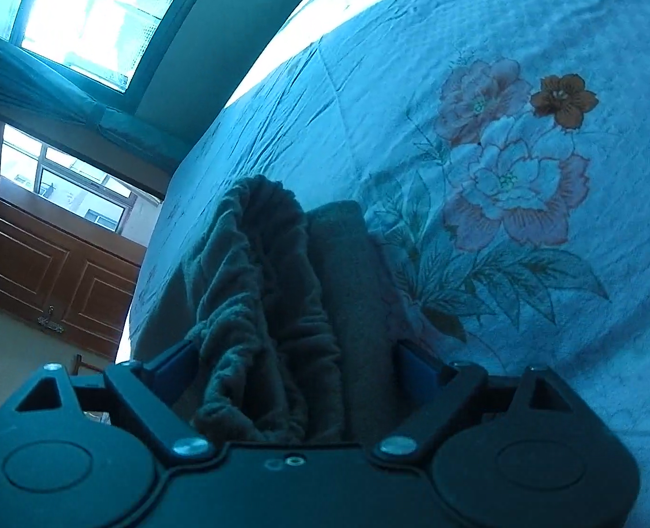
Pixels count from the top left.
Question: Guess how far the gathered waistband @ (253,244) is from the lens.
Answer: Around 14.9 cm.

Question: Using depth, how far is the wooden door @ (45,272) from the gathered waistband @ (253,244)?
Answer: Straight line: 246.4 cm.

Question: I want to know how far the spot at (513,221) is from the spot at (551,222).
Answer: Just about 1.6 cm.

